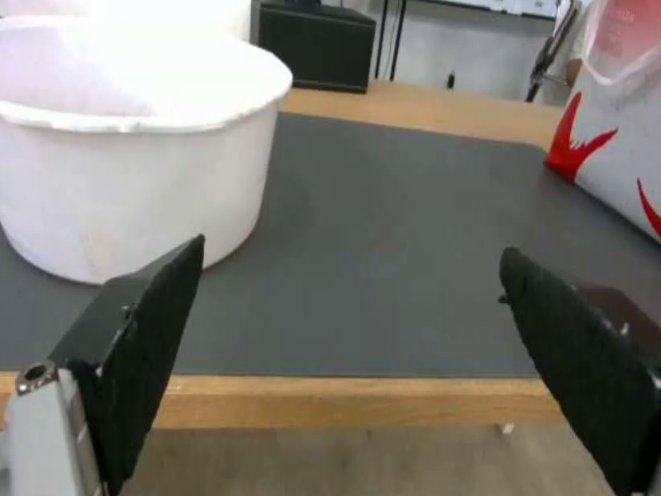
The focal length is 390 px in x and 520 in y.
Q1. Tell me the distance between pixel (x=16, y=257) and pixel (x=491, y=402). (Unit: inches)
A1. around 12.9 inches

Q2. Tell which is farther away: pixel (x=255, y=199) or pixel (x=491, y=402).
A2. pixel (x=255, y=199)

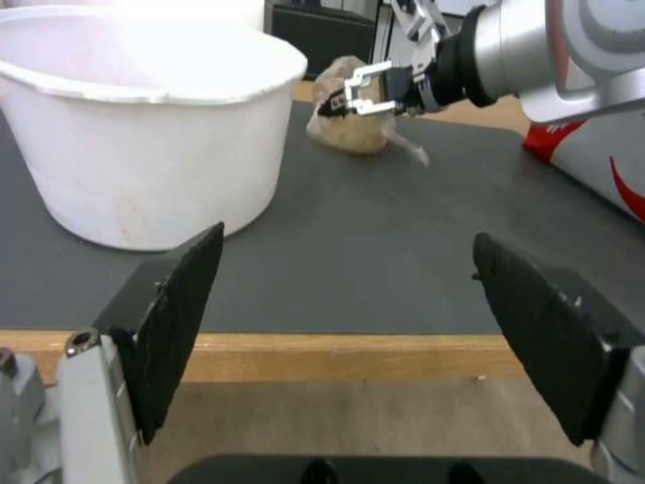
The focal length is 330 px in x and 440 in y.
Q3. Tell me the distance between pixel (x=266, y=62) and pixel (x=50, y=143). (Unit: inches)
A3. around 7.7 inches

Q4. Tell which is farther away: pixel (x=50, y=143) or pixel (x=542, y=452).
A4. pixel (x=542, y=452)

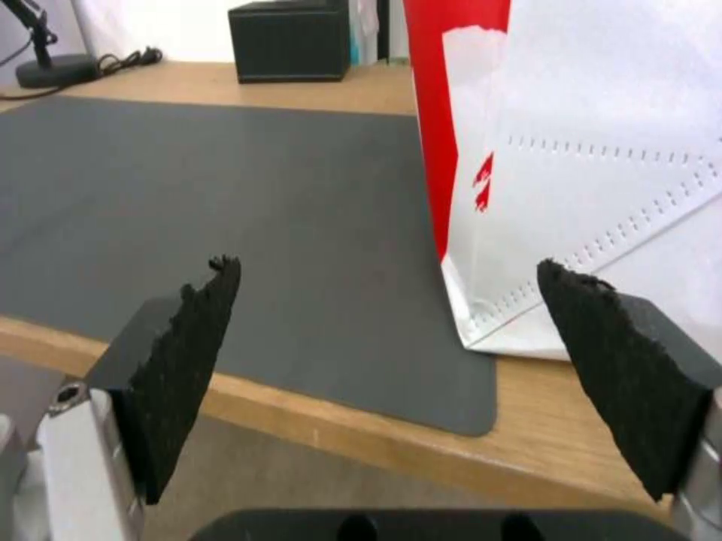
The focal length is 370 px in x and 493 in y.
Q5. Tell me the distance between pixel (x=254, y=463) and pixel (x=118, y=64). (Unit: inches)
A5. around 32.8 inches

Q6. Tell which is farther away: pixel (x=254, y=463) or pixel (x=125, y=465).
A6. pixel (x=254, y=463)

